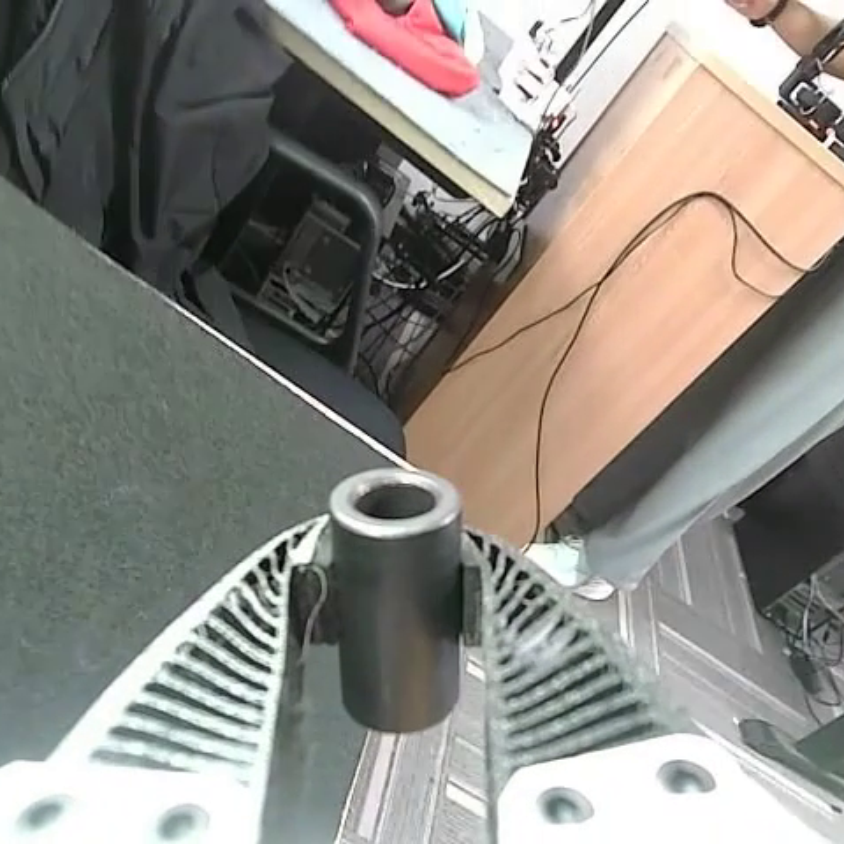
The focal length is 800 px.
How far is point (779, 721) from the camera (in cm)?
201.7
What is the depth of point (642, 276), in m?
1.30
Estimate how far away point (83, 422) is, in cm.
29.2
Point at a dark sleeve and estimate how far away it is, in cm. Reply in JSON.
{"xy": [398, 660], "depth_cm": 12.1}
